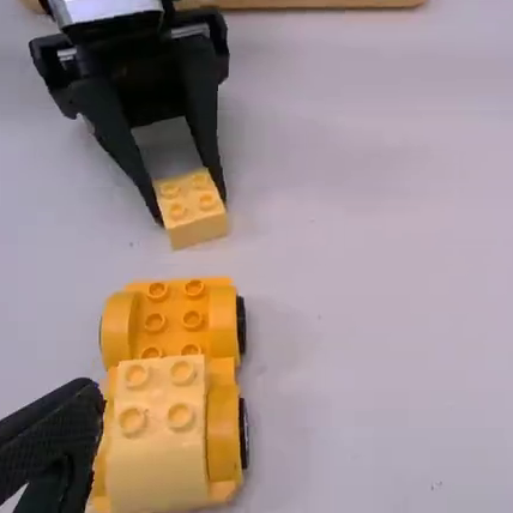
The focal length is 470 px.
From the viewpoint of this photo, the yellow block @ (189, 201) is 10.0 inches away.
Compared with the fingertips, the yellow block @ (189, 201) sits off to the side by 2.9 inches to the left.
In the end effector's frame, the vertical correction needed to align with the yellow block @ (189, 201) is 0.9 inches down.
